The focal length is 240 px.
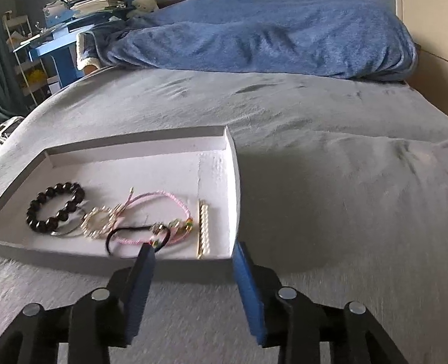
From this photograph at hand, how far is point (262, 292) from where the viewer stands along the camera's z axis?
78 mm

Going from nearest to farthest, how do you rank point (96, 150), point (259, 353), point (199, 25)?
point (259, 353)
point (96, 150)
point (199, 25)

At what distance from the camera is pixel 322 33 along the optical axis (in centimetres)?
67.7

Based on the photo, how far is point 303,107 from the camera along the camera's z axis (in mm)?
446

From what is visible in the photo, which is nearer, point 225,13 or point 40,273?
point 40,273

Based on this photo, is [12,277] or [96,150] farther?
[96,150]

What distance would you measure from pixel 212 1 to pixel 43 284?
3.886 feet

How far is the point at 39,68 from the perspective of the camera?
1.47 m

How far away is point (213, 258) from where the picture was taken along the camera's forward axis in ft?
0.47

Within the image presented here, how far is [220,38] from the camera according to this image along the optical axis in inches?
29.64

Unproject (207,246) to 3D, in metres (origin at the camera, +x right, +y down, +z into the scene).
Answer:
(-0.013, 0.054, 0.194)

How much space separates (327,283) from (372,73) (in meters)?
0.79

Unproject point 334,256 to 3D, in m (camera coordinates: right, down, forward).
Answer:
(0.096, 0.061, 0.181)

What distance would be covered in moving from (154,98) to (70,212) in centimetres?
37.9

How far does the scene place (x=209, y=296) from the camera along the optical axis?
16.0 cm

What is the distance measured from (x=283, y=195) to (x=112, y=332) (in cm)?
21.4

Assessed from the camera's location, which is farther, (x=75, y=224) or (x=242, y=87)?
(x=242, y=87)

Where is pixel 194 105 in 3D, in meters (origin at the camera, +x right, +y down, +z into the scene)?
(-0.057, -0.155, 0.459)

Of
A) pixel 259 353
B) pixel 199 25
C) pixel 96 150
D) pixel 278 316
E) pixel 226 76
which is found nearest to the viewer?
pixel 278 316

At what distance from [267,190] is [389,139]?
27.7 centimetres

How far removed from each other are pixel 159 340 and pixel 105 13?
140.7 centimetres

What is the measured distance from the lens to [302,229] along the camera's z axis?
0.21 meters

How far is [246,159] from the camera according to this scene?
0.30 metres
